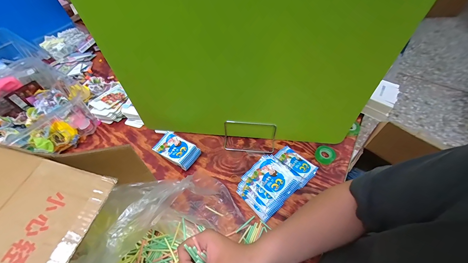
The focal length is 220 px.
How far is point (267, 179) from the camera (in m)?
0.534
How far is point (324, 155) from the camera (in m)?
0.596
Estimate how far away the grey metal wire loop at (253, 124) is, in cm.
61.3
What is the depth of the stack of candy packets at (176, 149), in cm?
61.2
